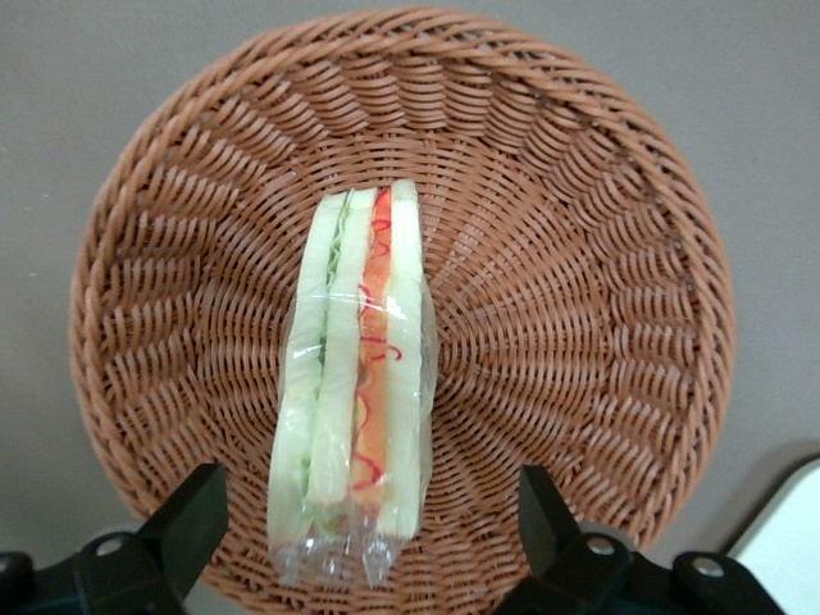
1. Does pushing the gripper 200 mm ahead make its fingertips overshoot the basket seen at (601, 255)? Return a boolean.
true
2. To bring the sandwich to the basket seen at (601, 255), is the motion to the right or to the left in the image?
right
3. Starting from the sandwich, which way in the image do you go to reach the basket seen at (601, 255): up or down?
up
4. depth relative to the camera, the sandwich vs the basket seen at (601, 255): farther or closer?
closer
